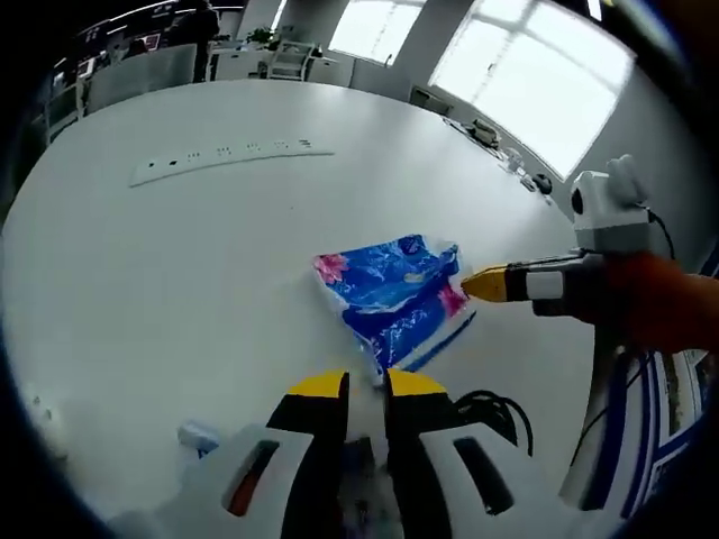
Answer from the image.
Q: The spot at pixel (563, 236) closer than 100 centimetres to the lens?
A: Yes
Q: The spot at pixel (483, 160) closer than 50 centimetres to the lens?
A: No
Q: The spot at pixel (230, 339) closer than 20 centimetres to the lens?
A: Yes
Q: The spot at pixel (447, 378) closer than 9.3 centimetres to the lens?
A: No
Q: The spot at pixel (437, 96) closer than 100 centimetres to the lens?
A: No
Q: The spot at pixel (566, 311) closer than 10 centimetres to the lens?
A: No
